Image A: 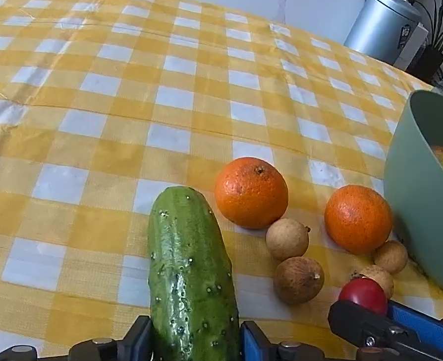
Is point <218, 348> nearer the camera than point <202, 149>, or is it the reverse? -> point <218, 348>
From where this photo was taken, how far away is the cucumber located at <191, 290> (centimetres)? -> 13.5
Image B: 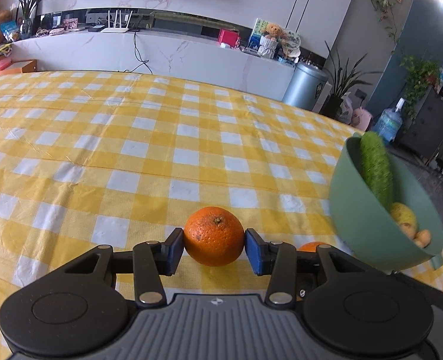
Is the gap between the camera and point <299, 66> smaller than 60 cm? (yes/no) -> No
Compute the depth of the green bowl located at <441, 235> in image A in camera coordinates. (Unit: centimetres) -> 20.8
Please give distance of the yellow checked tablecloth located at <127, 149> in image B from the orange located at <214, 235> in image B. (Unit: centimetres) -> 16.8
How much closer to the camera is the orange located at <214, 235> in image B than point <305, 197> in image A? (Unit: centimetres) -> 12.9
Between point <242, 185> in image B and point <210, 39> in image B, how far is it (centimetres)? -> 165.3
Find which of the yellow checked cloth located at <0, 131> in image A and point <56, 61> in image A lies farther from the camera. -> point <56, 61> in image A
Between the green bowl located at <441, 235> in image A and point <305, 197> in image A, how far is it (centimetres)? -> 10.1
